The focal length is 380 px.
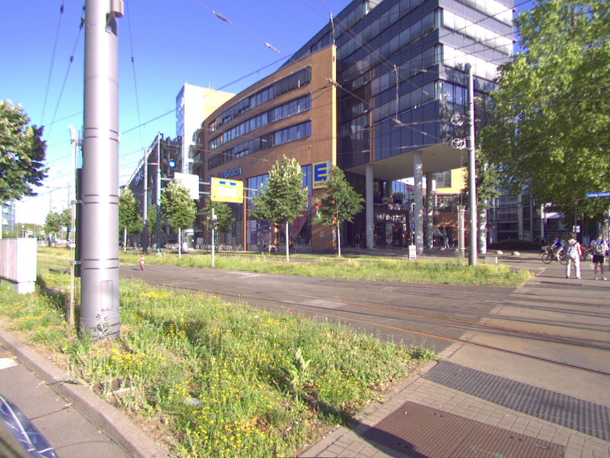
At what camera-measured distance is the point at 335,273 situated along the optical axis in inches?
729

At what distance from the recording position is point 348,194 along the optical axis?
1319 inches

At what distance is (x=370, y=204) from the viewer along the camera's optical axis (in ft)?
141

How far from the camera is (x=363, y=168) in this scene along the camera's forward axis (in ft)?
146

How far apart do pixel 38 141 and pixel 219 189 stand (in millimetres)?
24655

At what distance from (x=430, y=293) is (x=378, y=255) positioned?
1034 inches

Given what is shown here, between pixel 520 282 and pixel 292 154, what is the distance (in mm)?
36869

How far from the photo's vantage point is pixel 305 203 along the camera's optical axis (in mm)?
23068

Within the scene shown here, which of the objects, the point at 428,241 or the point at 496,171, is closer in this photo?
the point at 496,171

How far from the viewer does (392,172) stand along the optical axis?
154 ft

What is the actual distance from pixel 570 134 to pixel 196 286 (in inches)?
941

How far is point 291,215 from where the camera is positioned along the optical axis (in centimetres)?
2253

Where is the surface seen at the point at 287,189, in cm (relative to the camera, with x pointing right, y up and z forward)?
(-105, 230, 2308)

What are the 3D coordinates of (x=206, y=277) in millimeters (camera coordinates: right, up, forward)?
(-4530, -2171, 17716)

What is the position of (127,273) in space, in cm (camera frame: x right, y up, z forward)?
(-940, -226, 2046)

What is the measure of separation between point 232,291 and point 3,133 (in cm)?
884

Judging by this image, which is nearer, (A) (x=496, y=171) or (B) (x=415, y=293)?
(B) (x=415, y=293)

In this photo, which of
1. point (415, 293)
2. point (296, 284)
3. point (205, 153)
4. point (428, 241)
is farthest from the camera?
point (205, 153)

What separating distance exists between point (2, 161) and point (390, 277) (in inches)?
569

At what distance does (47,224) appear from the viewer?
70876 millimetres

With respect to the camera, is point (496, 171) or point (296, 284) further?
point (496, 171)

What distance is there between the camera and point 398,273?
18.4 metres

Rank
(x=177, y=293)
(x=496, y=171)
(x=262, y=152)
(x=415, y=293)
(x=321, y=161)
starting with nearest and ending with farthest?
(x=177, y=293)
(x=415, y=293)
(x=496, y=171)
(x=321, y=161)
(x=262, y=152)
